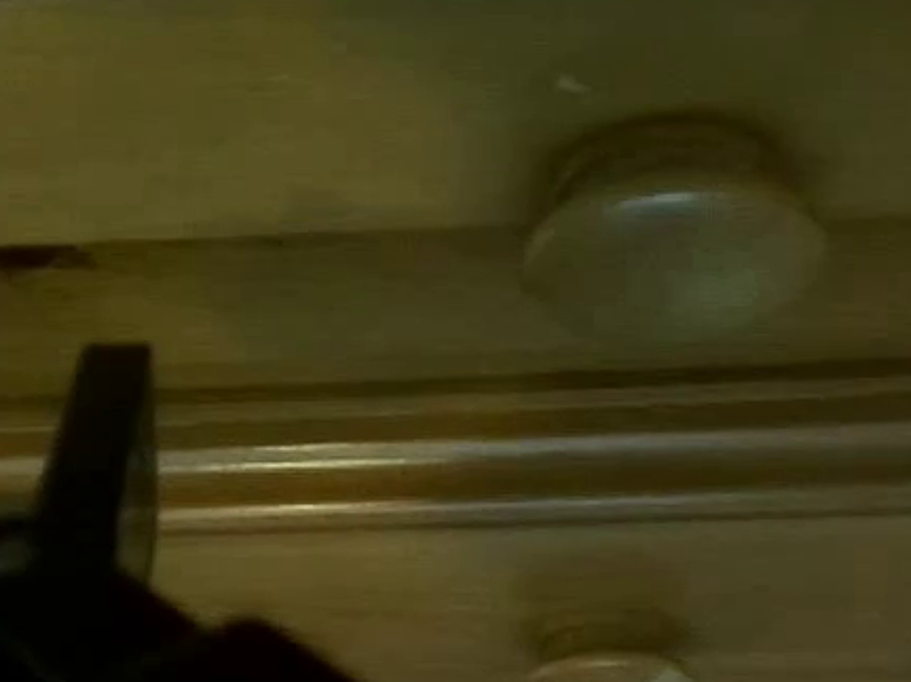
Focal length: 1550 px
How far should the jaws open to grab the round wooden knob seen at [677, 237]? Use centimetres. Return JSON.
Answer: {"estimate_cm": 4.0}
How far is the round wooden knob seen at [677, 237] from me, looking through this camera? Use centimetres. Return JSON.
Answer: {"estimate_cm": 21.9}
